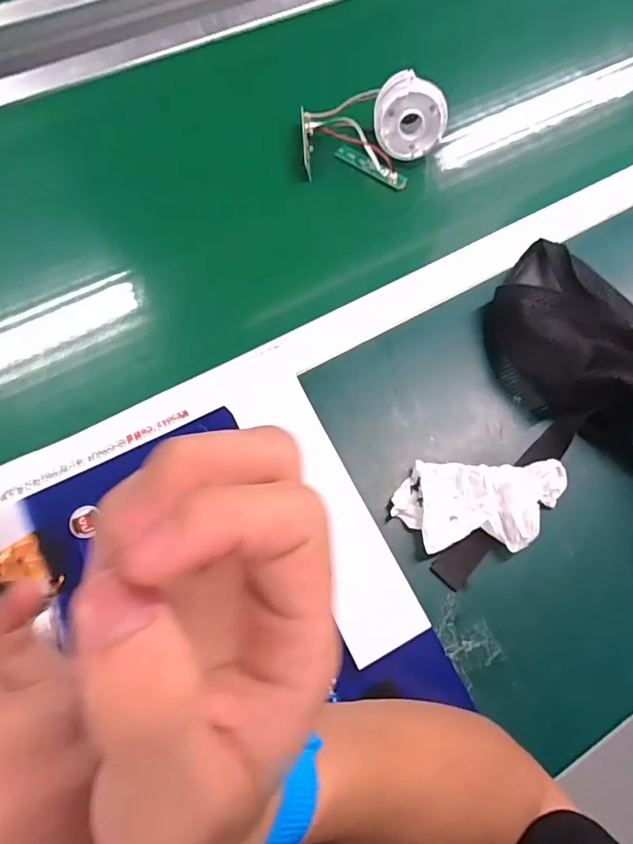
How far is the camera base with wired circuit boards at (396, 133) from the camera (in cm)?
48.1
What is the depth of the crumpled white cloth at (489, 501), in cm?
37.9
